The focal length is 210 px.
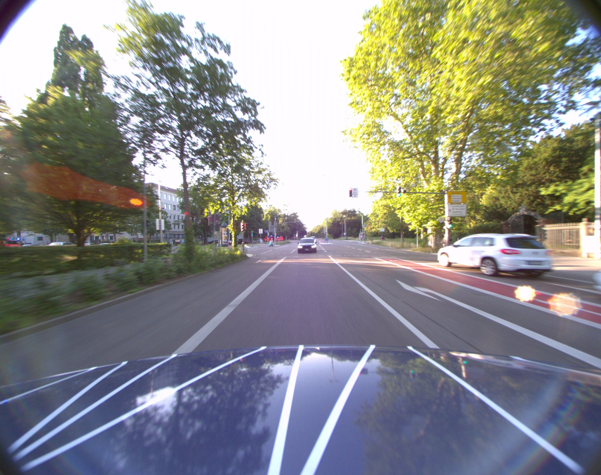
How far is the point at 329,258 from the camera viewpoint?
15420mm

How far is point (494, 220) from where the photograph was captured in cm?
3194

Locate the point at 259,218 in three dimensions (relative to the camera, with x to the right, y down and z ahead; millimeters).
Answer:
(-12672, -6369, 63579)

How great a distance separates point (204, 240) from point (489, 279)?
75029 millimetres

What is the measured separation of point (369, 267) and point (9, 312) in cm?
1155

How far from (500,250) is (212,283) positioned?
1102 cm

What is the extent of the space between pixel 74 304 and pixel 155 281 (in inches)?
80.1

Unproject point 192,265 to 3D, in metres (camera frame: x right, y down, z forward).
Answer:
(-4.89, 1.15, 9.46)

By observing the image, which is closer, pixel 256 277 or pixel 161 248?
pixel 256 277

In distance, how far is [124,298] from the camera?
6.05 meters

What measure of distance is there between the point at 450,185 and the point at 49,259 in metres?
26.7

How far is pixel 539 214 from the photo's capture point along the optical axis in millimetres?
27230

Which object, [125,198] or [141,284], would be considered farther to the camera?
[125,198]

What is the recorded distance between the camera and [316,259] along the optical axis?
50.2 ft

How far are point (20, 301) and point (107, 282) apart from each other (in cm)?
229

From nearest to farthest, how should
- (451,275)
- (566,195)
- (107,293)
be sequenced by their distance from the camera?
1. (107,293)
2. (451,275)
3. (566,195)

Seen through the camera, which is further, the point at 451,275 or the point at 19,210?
the point at 19,210

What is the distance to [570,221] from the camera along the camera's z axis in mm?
26937

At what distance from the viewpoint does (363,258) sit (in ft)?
51.1

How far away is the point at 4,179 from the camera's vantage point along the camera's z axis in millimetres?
8289

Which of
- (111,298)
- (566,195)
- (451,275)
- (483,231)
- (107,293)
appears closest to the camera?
(111,298)

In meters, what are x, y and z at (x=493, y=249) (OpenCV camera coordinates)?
(7.31, 0.37, 8.04)

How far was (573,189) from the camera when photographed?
42.6 ft
